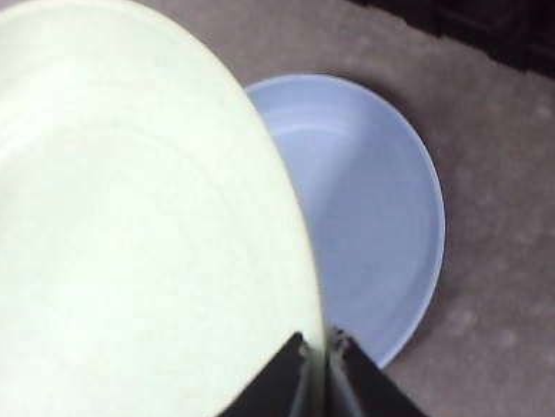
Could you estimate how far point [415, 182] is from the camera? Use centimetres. 36.6 cm
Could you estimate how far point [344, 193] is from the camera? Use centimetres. 39.7 cm
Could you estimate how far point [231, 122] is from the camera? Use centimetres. 14.9 cm
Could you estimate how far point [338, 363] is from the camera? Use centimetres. 11.3 cm
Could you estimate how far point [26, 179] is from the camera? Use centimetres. 19.8 cm
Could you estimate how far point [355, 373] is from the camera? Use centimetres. 10.9 cm
